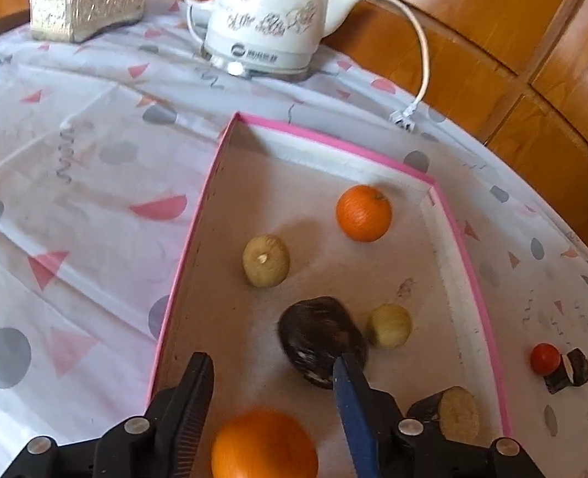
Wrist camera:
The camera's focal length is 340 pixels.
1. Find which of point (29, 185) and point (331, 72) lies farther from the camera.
point (331, 72)
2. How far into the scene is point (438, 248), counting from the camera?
26.5 cm
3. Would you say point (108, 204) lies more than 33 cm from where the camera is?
no
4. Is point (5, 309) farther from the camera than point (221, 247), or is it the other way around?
point (221, 247)
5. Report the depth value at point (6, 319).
12.2 cm
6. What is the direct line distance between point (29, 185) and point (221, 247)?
14.6 cm
